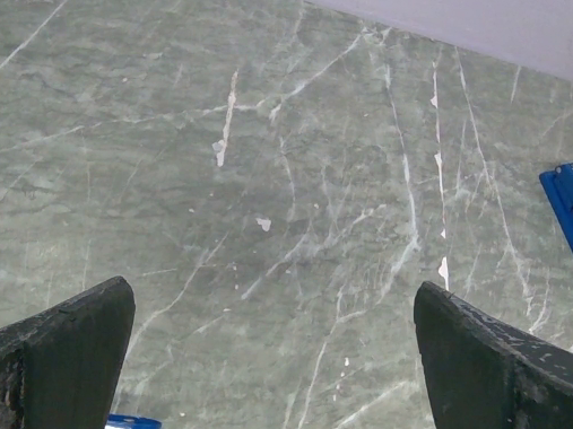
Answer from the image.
Query: Guess how far the spot at (116, 112) is from the lens.
1) 29 inches 2) 17 inches 3) 51 inches
Result: 2) 17 inches
Query: Give me the range from the camera to the spot at (263, 96).
1) 19 inches 2) 9 inches 3) 86 inches 4) 40 inches
Result: 1) 19 inches
Query: how about the spot at (558, 204), is it farther than 48 inches from the camera
1) No 2) Yes
Result: 1) No
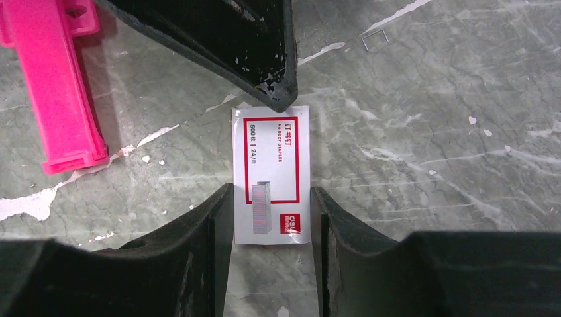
Query: Guess how far the spot at (454, 88) is from the lens. In inches, please. Round it.
Result: 6 inches
Query: Give me the range from the camera to the spot at (326, 231).
1) 4 inches 2) 2 inches
Result: 1) 4 inches
Query: how about the spot at (529, 120), is it farther than 4 inches from the camera
1) Yes 2) No
Result: 1) Yes
